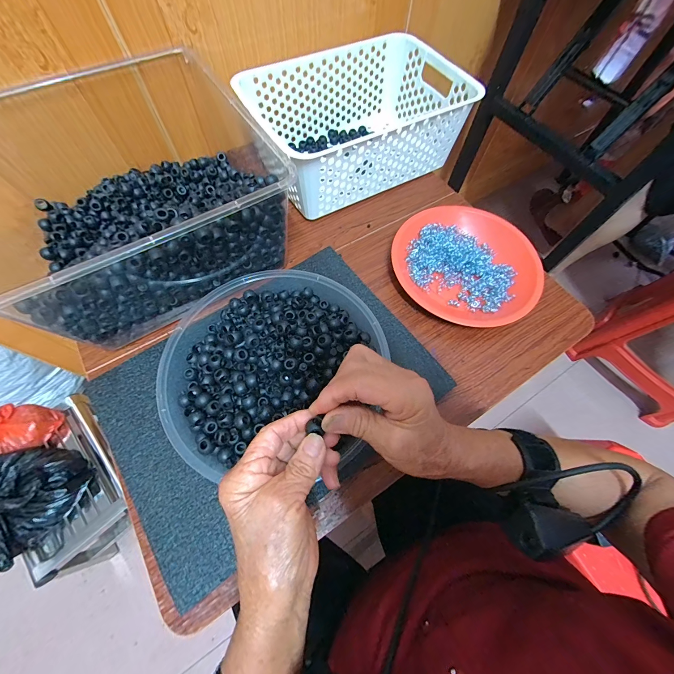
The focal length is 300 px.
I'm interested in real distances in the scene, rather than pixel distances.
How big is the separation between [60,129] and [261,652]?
0.590 meters

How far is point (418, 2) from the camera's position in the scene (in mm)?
493

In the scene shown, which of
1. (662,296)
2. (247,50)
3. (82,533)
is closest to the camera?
(247,50)

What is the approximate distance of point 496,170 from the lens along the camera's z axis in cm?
110.4

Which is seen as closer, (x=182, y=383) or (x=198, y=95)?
(x=182, y=383)

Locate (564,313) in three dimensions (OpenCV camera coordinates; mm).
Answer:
(297, -31, 390)

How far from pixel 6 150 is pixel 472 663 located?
0.709 meters

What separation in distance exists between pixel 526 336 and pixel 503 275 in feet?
0.288

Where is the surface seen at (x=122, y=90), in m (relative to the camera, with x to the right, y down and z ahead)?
(-0.280, -0.323, 0.389)

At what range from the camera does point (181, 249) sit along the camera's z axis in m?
0.290

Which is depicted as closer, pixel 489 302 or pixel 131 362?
pixel 131 362

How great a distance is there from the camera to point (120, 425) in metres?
0.314

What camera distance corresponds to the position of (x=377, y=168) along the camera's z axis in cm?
42.7

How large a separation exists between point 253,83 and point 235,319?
0.354m

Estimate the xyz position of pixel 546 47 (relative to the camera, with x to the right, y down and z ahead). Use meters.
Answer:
(0.490, -0.678, 0.696)

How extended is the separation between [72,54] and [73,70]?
16 mm

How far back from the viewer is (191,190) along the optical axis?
432mm

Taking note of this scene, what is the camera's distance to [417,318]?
0.388 m

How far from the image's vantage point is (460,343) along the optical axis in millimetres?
375

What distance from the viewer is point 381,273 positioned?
419mm

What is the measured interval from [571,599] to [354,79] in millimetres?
689

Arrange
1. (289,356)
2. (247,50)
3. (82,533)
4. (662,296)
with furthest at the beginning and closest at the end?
(662,296), (82,533), (247,50), (289,356)

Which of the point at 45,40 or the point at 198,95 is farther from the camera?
the point at 198,95
